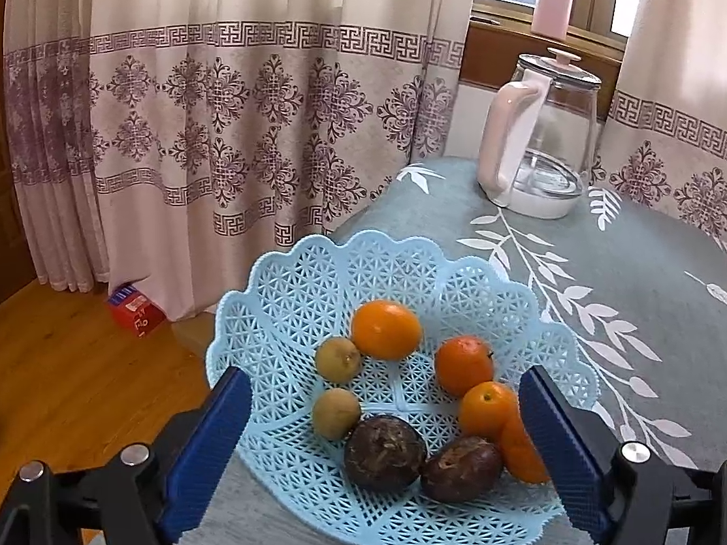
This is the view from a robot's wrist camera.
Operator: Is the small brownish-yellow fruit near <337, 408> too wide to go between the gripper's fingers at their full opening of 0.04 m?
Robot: No.
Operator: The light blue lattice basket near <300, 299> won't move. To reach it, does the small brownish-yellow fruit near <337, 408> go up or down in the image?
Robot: Up.
